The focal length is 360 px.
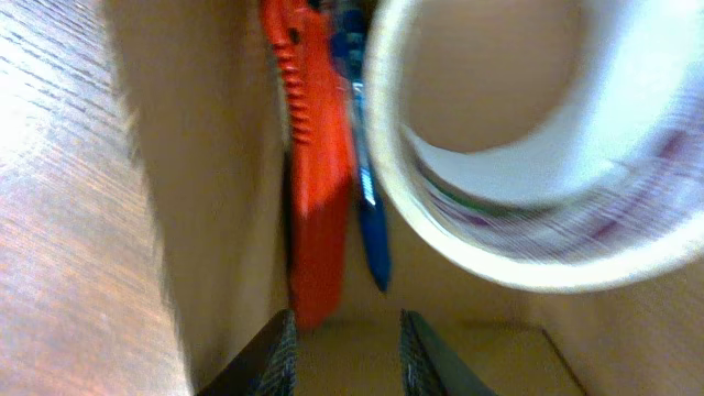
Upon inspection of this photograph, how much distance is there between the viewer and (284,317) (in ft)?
0.283

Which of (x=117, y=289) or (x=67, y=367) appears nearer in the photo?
(x=117, y=289)

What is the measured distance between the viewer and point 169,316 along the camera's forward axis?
0.636ft

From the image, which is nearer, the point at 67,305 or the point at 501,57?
the point at 501,57

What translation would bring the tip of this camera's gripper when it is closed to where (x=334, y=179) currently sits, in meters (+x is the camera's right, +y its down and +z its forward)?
(-0.006, -0.042, 0.053)

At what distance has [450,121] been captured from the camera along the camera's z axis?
147 mm

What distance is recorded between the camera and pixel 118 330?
19.9 cm

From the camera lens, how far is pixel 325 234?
15.7 cm

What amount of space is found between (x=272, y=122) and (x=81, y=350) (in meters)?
0.183

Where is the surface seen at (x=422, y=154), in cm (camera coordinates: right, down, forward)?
(3.1, -1.8, 14.8)

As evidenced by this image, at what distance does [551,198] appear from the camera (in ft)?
0.366

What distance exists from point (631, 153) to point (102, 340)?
26.3 centimetres

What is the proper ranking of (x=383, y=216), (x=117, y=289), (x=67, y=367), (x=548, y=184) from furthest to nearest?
(x=67, y=367)
(x=117, y=289)
(x=383, y=216)
(x=548, y=184)

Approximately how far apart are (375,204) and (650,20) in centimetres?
11.1

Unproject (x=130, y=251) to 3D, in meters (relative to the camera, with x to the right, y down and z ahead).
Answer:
(-0.109, 0.027, 0.177)

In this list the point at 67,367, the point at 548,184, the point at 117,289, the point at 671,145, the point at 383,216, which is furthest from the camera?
the point at 67,367

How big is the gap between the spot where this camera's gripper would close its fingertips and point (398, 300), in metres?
0.096

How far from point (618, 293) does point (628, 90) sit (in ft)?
0.375

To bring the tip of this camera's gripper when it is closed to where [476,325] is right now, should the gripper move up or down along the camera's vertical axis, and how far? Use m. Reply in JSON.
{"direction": "down", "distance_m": 0.034}

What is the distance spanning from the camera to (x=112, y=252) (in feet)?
0.581

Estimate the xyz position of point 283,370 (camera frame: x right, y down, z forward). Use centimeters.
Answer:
(-1.5, 3.9, 8.0)

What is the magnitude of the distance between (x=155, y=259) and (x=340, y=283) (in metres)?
0.094

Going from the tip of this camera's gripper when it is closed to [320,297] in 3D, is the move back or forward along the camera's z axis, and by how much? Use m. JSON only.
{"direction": "forward", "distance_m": 0.076}

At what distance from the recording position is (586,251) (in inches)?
3.52

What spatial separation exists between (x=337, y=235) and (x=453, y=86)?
0.079 m

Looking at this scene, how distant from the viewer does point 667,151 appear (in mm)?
97

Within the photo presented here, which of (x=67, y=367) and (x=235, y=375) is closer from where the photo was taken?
(x=235, y=375)
